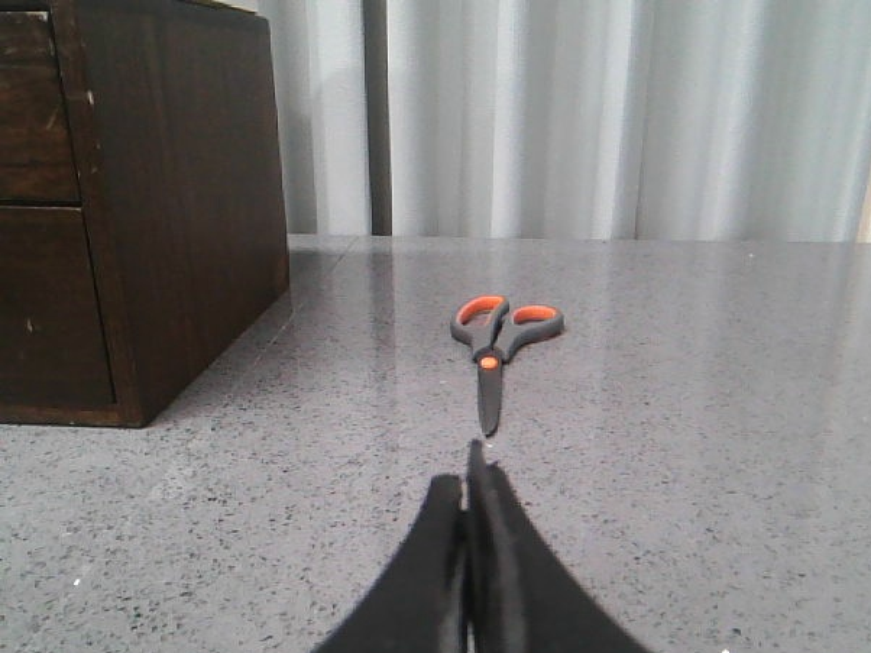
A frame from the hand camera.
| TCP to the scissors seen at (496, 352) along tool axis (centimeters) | 32 |
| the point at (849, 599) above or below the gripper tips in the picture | below |
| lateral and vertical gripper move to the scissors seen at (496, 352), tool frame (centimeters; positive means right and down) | (+2, +10) |
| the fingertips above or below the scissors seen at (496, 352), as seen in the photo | below |
